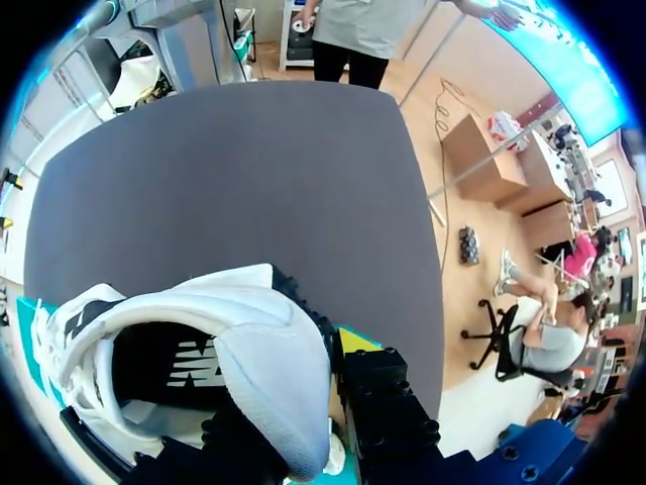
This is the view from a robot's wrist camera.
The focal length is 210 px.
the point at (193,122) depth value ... 40.4 centimeters.
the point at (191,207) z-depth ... 36.8 centimeters.
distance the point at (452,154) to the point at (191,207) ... 193.3 centimeters.
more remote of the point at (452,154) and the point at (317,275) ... The point at (452,154).
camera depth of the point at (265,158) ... 41.5 centimeters.
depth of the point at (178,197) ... 36.6 centimeters.
